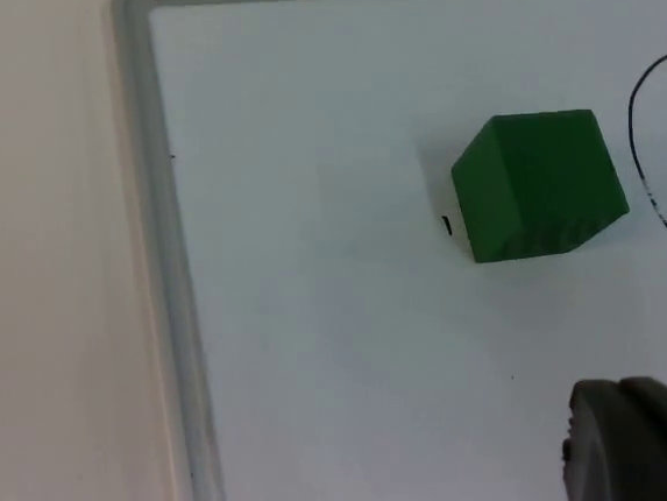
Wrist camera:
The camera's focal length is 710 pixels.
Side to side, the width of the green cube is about 0.07 meters.
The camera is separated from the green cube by 0.29 meters.
